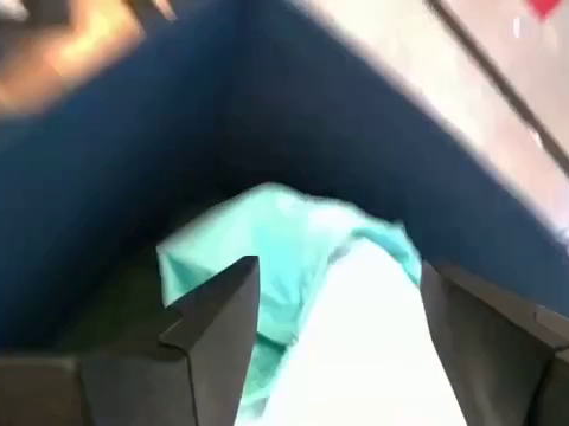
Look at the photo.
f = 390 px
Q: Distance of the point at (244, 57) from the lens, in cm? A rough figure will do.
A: Roughly 21 centimeters.
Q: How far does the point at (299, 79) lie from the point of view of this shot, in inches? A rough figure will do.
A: About 8 inches from the camera.
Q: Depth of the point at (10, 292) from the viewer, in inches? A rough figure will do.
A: 9 inches.
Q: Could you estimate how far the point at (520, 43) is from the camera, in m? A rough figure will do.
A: It's 1.61 meters away.
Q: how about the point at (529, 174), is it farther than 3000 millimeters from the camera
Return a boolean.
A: false
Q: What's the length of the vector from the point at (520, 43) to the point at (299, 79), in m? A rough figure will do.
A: Approximately 1.88 meters.
